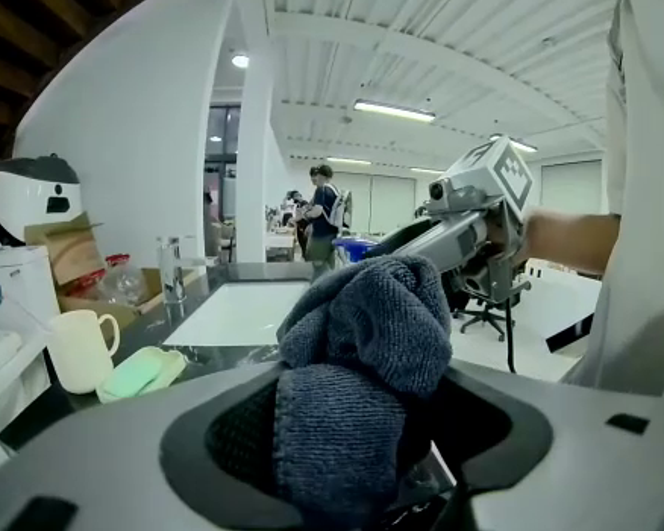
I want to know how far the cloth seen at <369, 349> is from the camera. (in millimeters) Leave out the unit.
78
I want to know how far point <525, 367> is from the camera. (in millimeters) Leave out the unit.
1467
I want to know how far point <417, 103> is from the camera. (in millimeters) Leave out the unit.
2852
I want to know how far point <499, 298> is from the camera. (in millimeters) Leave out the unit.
200
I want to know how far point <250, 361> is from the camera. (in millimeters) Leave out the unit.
341
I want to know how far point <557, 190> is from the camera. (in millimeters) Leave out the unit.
3524
